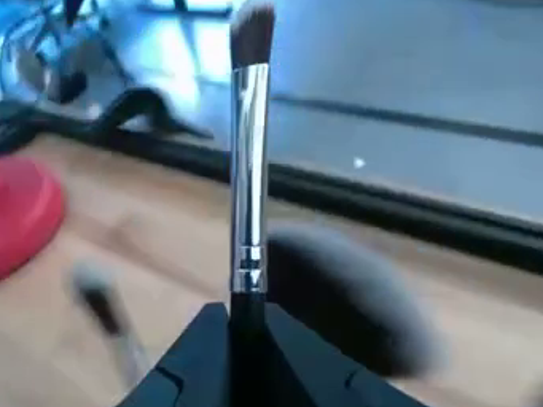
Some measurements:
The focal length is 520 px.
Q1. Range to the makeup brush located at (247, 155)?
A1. 9.6 centimeters.

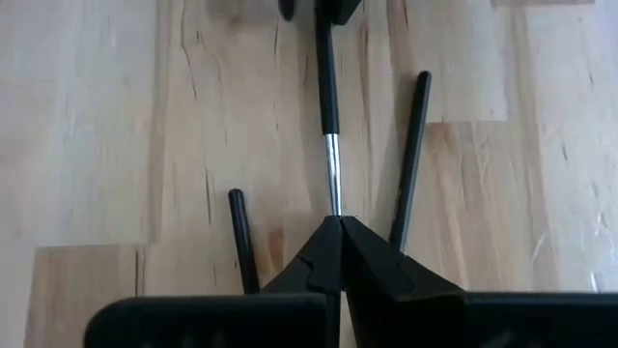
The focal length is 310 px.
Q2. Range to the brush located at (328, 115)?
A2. 11.9 centimeters.

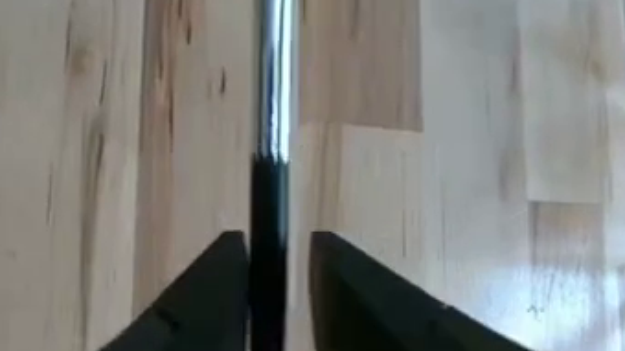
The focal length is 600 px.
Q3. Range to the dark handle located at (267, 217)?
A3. 9.0 centimeters.

